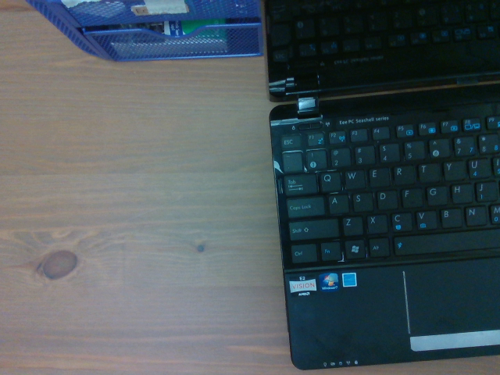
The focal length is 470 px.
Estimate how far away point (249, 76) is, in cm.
36.2
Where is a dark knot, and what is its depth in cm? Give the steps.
Location: (55, 265)
Opposite edges: (43, 269), (77, 259)
Apparent span = √((77 − 43)² + (269 − 259)²) = 35 px
True span ≈ 2.6 cm
Depth = focal length × true span ÷ apparent span = 470 × 2.6 ÷ 35 = 34.9 cm
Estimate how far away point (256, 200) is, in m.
0.356
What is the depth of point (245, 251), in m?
0.354
